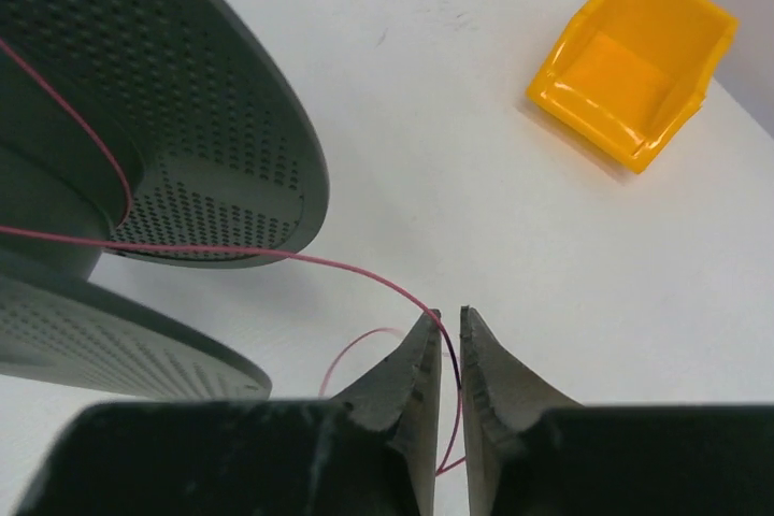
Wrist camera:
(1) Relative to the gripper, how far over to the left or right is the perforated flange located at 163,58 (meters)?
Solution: Left 0.064m.
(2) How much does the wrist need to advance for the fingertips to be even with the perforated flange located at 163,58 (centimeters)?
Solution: 2.0cm.
